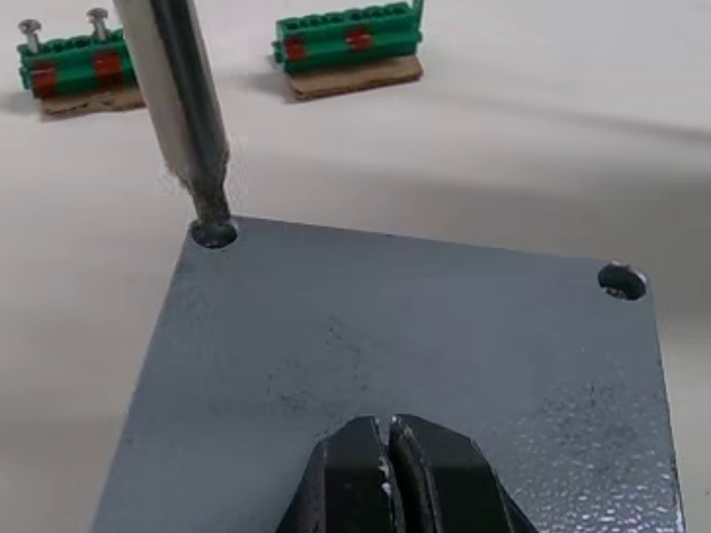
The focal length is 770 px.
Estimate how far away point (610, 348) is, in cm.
11.8
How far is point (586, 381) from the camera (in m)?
0.114
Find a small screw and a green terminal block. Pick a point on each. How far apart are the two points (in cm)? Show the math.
Small screw: at (30, 26), depth ≈ 22.7 cm
Green terminal block: at (356, 36), depth ≈ 24.3 cm
Difference across the image ≈ 9.8 cm
Depth difference = 24.3 - 22.7 = 1.6 cm
Total distance = √(difference across the image² + depth difference²) = √(9.8² + 1.6²) = 9.9 cm
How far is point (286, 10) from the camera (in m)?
0.274
